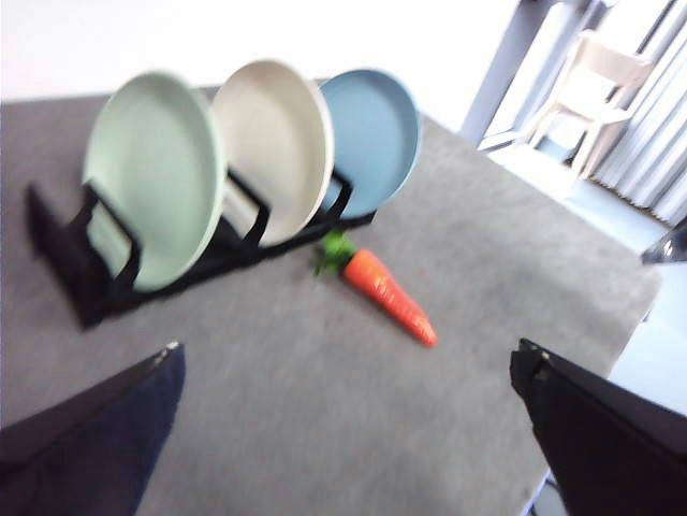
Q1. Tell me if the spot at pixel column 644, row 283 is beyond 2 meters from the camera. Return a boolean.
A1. False

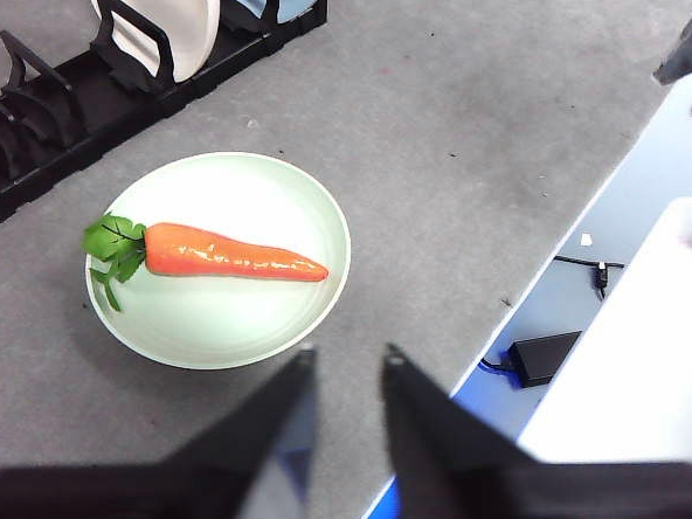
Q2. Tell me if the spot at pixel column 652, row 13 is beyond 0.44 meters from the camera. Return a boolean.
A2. True

